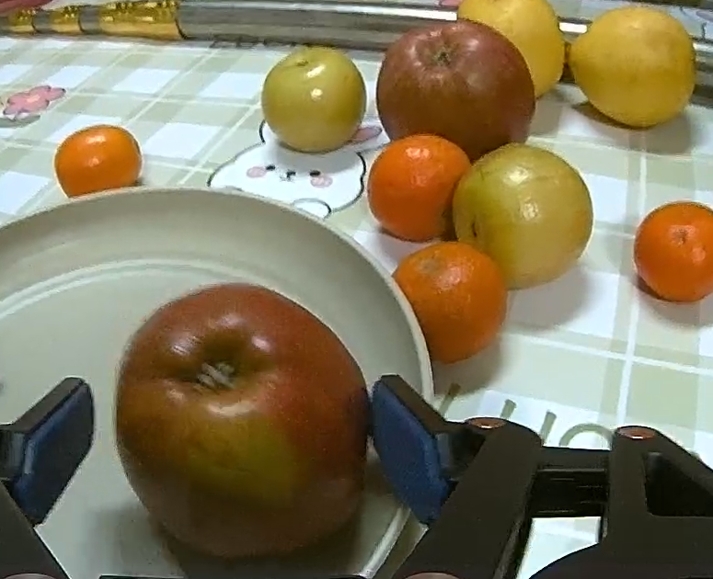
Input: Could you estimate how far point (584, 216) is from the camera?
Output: Point (584, 216) sits about 219mm away.
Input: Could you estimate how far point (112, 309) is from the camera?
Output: Point (112, 309) sits about 234mm away.
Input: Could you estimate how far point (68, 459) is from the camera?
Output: Point (68, 459) sits about 113mm away.
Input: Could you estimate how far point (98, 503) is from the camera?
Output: Point (98, 503) sits about 177mm away.
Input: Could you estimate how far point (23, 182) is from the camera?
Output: Point (23, 182) sits about 319mm away.
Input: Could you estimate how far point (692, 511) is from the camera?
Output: Point (692, 511) sits about 75mm away.
